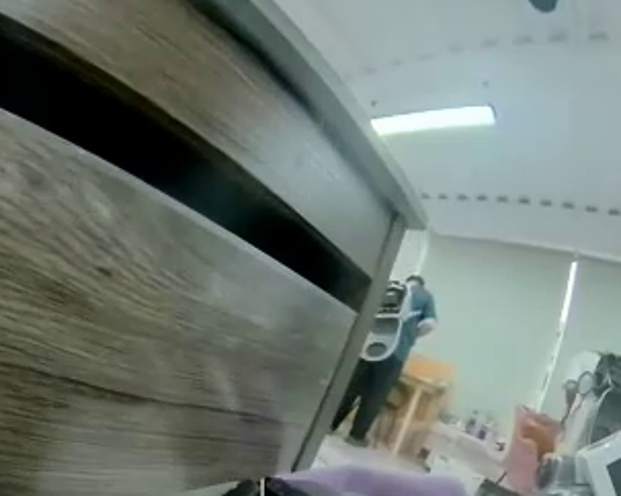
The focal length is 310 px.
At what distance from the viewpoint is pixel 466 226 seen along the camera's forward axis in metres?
3.634

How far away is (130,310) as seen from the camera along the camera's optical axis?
0.306 feet

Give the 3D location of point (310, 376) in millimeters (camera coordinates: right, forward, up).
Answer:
(2, 169, -73)

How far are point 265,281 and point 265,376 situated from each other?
0.048 metres

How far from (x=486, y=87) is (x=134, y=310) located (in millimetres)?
2883

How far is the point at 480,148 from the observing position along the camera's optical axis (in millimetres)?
2881

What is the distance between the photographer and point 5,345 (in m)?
0.062

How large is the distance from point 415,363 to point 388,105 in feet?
8.047

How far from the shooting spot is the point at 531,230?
3.188m

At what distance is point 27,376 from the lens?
0.217 ft

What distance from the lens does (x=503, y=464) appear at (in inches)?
79.03

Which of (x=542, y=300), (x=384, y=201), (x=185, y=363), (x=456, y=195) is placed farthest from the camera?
(x=456, y=195)

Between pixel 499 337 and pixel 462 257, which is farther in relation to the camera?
pixel 462 257

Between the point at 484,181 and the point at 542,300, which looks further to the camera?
the point at 484,181

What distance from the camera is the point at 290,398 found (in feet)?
0.518

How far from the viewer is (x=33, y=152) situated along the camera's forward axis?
0.070 m

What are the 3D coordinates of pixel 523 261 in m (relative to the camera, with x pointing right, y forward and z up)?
(2.323, 3.202, -0.046)

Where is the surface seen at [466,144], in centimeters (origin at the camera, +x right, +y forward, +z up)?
(146.7, 292.6, 101.1)

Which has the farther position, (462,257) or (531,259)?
(462,257)

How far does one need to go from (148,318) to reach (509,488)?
122.06 inches

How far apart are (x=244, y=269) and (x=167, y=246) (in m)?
0.037

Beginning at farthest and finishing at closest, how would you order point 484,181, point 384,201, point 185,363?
point 484,181
point 384,201
point 185,363

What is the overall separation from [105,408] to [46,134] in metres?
0.094
